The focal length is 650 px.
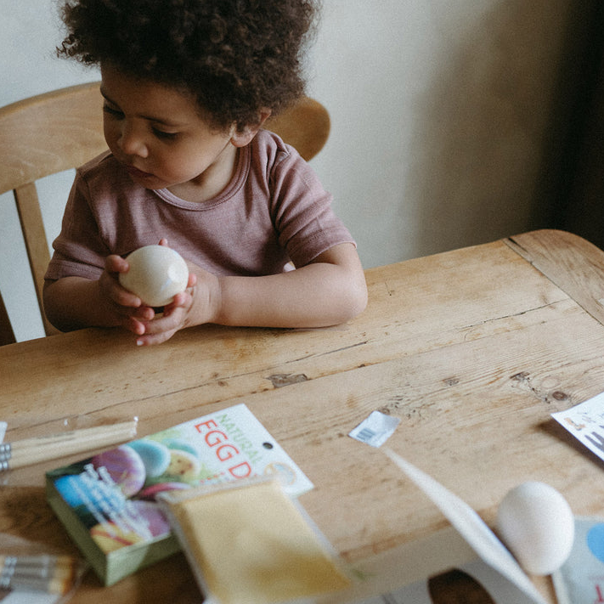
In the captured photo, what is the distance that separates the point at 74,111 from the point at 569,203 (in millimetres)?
1305

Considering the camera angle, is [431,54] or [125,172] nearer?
[125,172]

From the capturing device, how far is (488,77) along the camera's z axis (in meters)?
1.49

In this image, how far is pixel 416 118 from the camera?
1.49 metres

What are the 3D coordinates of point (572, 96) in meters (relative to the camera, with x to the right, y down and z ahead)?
(0.67, -0.51, 1.62)

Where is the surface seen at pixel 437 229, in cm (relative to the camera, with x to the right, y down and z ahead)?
(35, -19, 171)

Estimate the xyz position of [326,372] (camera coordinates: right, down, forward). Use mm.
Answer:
(25, 73, 679)

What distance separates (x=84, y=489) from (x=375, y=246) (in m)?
1.24

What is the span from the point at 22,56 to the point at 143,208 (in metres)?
0.45

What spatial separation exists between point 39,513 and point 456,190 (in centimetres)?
136

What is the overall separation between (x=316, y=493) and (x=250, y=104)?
412 mm

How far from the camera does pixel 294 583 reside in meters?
0.45

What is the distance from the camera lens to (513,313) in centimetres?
78

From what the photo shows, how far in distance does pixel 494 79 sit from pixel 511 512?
125cm

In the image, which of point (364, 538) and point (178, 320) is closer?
point (364, 538)

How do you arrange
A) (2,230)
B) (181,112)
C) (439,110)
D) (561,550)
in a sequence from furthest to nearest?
(439,110)
(2,230)
(181,112)
(561,550)

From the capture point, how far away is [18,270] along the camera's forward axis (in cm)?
128

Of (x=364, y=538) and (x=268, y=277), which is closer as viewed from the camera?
(x=364, y=538)

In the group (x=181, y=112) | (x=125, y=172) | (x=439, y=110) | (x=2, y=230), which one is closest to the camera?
(x=181, y=112)

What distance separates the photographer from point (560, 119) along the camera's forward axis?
1.65 m

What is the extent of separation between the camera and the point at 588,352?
2.34 ft

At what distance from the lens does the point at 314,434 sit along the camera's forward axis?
23.5 inches

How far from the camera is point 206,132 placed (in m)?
0.71
